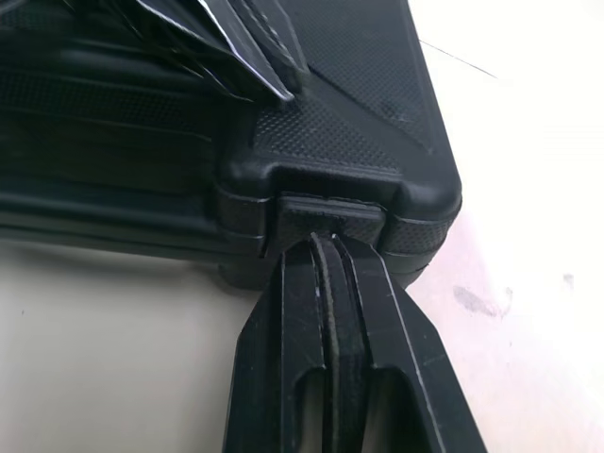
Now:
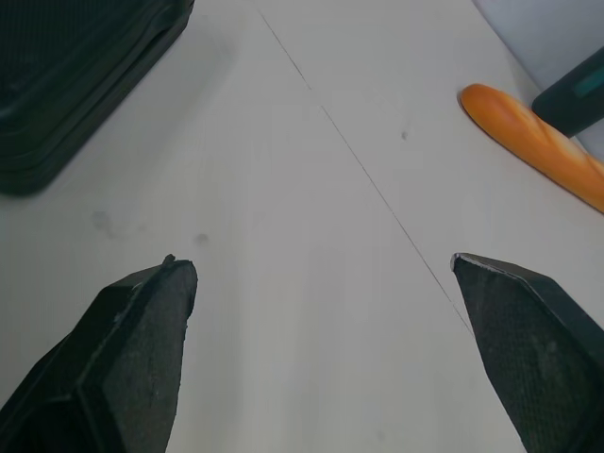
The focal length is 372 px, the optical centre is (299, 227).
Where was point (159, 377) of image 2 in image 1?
on the gripper
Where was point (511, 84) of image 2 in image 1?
out of view
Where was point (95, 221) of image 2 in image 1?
[469, 310]
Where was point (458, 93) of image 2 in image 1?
out of view
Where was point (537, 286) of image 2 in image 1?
on the gripper
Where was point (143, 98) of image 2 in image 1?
hidden
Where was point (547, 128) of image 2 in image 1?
out of view
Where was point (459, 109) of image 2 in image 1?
out of view
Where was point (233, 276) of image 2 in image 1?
out of view
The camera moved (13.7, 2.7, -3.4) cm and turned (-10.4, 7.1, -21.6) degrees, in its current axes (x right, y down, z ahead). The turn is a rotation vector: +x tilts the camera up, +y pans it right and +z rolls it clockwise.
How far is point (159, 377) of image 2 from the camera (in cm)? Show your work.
In image 1: it moves with the camera, so can't triangulate
Depth ≈ 7.3 cm
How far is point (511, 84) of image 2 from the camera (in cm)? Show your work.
In image 1: out of view, so can't triangulate
Depth ≈ 45.6 cm
